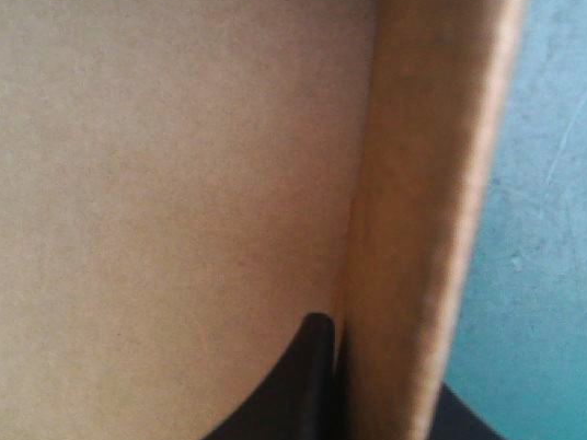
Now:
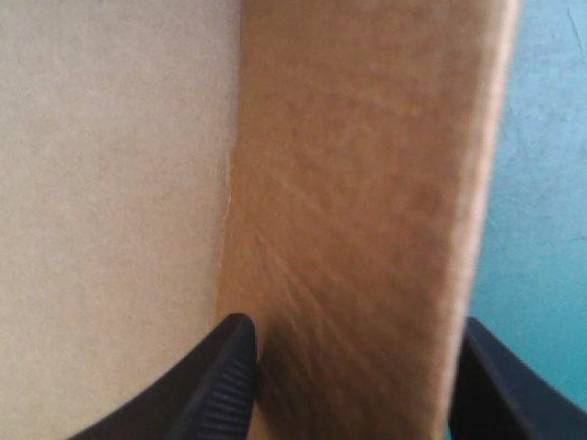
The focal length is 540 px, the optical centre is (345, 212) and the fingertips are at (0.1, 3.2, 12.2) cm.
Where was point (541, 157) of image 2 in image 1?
out of view
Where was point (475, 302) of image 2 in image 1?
[496, 406]
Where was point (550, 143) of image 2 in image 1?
out of view
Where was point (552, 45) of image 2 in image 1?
out of view
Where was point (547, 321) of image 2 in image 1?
[563, 436]
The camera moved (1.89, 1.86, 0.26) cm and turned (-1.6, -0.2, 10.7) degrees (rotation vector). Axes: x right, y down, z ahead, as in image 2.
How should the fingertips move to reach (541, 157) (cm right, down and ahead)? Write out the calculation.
Match in image 1: out of view, so can't triangulate
Estimated depth ~ 16.6 cm
Right of the camera = (x - centre x) * depth / focal length = (541 - 345) * 16.6 / 540 = 6.0 cm
Down from the camera = (y - centre y) * depth / focal length = (157 - 212) * 16.6 / 540 = -1.7 cm
Offset = (right, down, depth) - fingertips = (6.0, -1.7, 16.6) - (0.1, 3.2, 12.2) = (5.9, -4.9, 4.4) cm
Is that point where the fingertips would close? no
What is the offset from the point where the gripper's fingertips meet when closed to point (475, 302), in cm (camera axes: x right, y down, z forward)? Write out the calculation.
Match in image 1: (496, 406)
Lens distortion: small
Without the rotation = (496, 406) rotated by (1.6, 0.2, -10.7) degrees = (528, 358)
Shift in y = 358 - 302 = 56 px
Pixels from centre = 358 - 212 = 146 px
Depth = (focal length * move down - pixels from centre * move ahead) / shift = (540 * 1.86 - 146 * 0.26) / 56 = (1004.4 - 37.96) / 56 = 966.44 / 56 = 17.3 cm
Right of the camera = (x - centre x) * depth / focal length = (475 - 345) * 17.3 / 540 = 4.2 cm
Down from the camera = (y - centre y) * depth / focal length = (302 - 212) * 17.3 / 540 = 2.9 cm
Offset = (right, down, depth) - fingertips = (4.2, 2.9, 17.3) - (0.1, 3.2, 12.2) = (4.1, -0.3, 5.1) cm
Is that point where the fingertips would close? no
